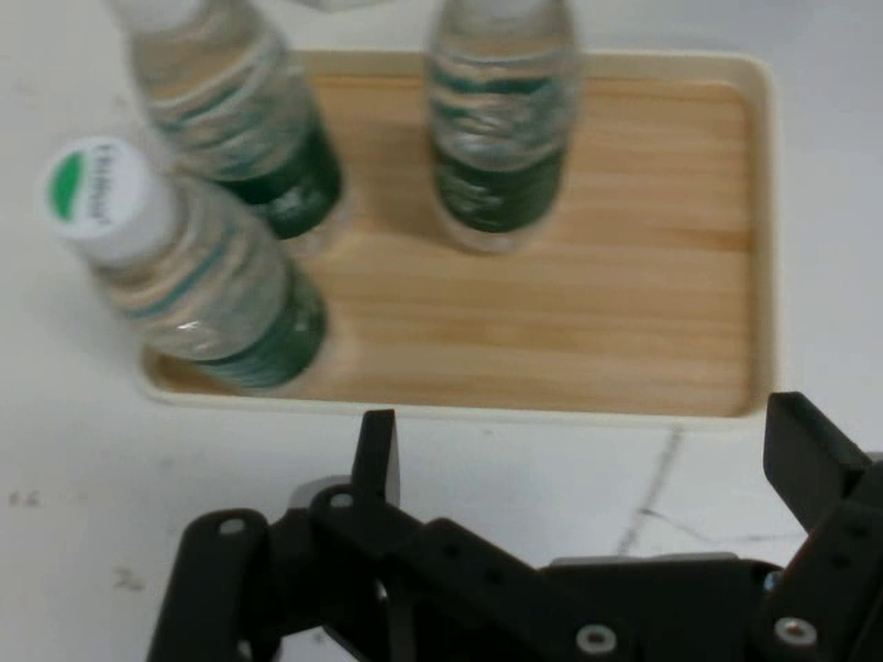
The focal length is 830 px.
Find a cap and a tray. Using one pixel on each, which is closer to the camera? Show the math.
Cap: pixel (105, 200), depth ≈ 23.0 cm
Tray: pixel (636, 309), depth ≈ 40.9 cm
Comparison: 23.0 < 40.9
Answer: cap
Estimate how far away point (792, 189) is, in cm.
42.3
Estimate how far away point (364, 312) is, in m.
0.42
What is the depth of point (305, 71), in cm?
44.9
